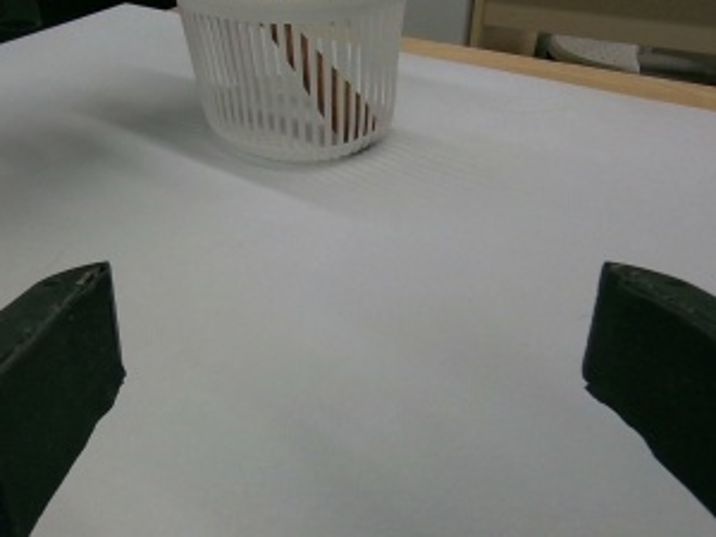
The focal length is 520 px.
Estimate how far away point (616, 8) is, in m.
1.199
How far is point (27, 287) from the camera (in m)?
0.239
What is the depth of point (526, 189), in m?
0.274
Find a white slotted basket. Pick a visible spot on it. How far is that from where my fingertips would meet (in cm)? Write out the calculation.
Where the fingertips would meet: at (345, 280), depth ≈ 11.2 cm
White slotted basket: at (297, 46), depth ≈ 26.1 cm
Ahead = object depth - fingertip depth = 26.1 - 11.2 = 14.9 cm
Right of the fingertips ≈ -1.3 cm
Down from the fingertips ≈ -10.9 cm
Distance = √(ahead² + right² + down²) = √(14.9² + (-1.3)² + (-10.9)²) = 18.5 cm
